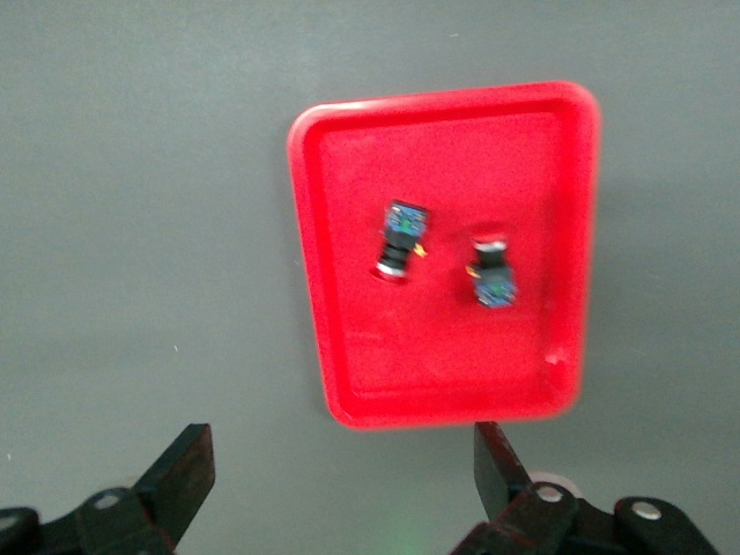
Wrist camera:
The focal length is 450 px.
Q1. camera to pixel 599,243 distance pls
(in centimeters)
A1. 43.8 centimeters.

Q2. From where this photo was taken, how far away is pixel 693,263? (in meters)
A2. 0.444 meters.

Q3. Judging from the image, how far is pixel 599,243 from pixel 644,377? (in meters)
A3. 0.171 meters.

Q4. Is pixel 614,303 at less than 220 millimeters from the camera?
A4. Nope.

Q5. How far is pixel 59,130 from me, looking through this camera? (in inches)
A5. 16.1 inches.

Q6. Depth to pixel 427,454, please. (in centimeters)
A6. 53.2 centimeters.

